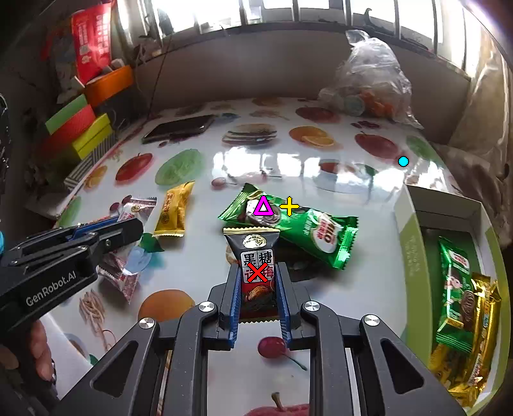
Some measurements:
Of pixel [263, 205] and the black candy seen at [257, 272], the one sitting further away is pixel [263, 205].
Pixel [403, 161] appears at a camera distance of 24 cm.
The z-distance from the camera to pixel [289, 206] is 19 cm.
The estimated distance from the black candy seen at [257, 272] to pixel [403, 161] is 29 cm.
